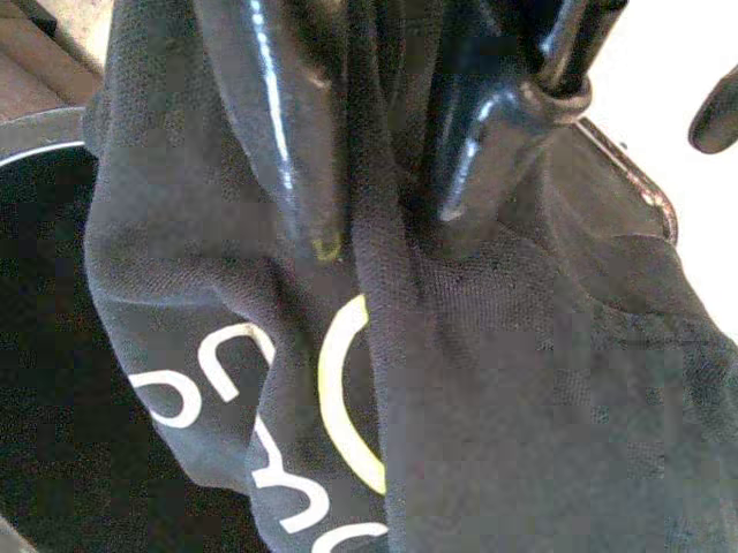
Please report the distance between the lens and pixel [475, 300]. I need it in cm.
10
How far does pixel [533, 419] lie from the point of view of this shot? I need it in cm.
10
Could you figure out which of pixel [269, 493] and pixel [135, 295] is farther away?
pixel [269, 493]
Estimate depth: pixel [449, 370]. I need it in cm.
10
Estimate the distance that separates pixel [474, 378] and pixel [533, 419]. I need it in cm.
2
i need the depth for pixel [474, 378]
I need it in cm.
10
